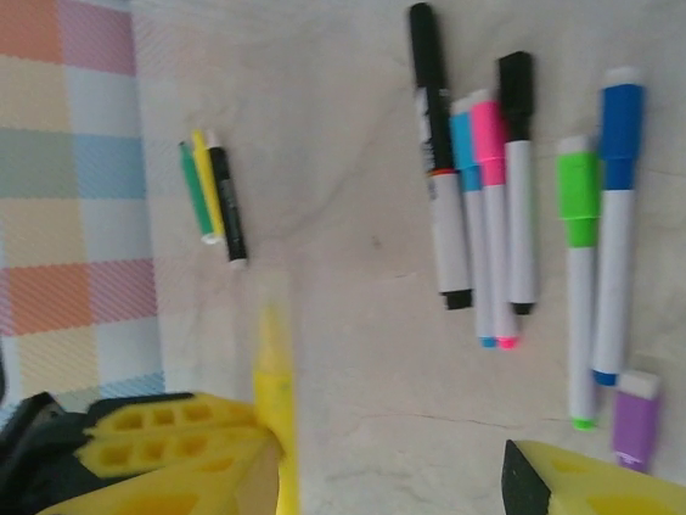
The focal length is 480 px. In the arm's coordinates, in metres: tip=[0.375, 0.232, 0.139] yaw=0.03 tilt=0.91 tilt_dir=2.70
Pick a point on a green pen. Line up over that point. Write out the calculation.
Green pen: at (577, 179)
Spot straight below the gripper: (647, 355)
Offset right in the picture: about -0.022 m
Offset up in the picture: about 0.065 m
Picture right, in the arm's axes = (cos(yaw), sin(yaw)) = (cos(0.03), sin(0.03)) = (1.000, 0.030)
Picture up, in the arm's axes = (-sin(yaw), cos(yaw)) = (-0.030, 1.000)
Move = offset right * picture right + offset up * picture up = -0.022 * (1.000, 0.030) + 0.065 * (-0.030, 1.000) = (-0.024, 0.064) m
Goal = tip + move = (0.375, 0.232) + (-0.024, 0.064) = (0.351, 0.296) m
Length of the move = sqrt((-0.024)^2 + 0.064^2) = 0.068 m
Lined up already (within 0.02 m)? 0.068 >= 0.02, so no
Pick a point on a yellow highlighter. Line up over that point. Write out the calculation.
Yellow highlighter: at (201, 155)
Spot straight below the gripper: (647, 355)
Offset right in the picture: about -0.392 m
Offset up in the picture: about 0.125 m
Picture right, in the arm's axes = (cos(yaw), sin(yaw)) = (cos(0.03), sin(0.03)) = (1.000, 0.030)
Picture up, in the arm's axes = (-sin(yaw), cos(yaw)) = (-0.030, 1.000)
Move = offset right * picture right + offset up * picture up = -0.392 * (1.000, 0.030) + 0.125 * (-0.030, 1.000) = (-0.396, 0.113) m
Goal = tip + move = (0.375, 0.232) + (-0.396, 0.113) = (-0.021, 0.345) m
Length of the move = sqrt((-0.396)^2 + 0.113^2) = 0.412 m
Lined up already (within 0.02 m)? 0.412 >= 0.02, so no
